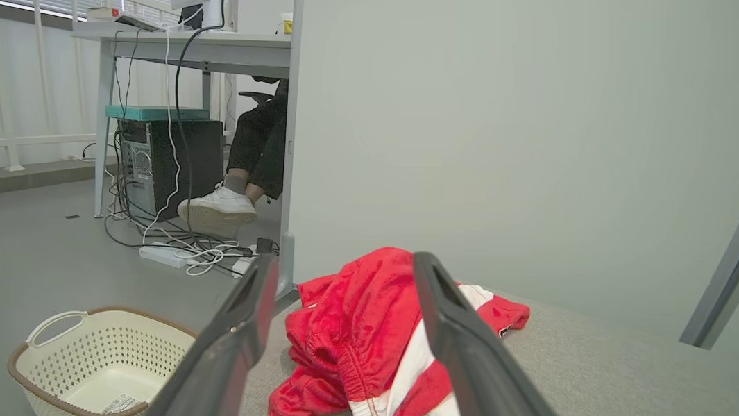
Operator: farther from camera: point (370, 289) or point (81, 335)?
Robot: point (81, 335)
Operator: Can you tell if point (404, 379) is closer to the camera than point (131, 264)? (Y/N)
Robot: Y.
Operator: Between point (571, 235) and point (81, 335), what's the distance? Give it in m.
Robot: 1.020
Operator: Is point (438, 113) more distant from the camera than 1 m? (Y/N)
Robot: N.
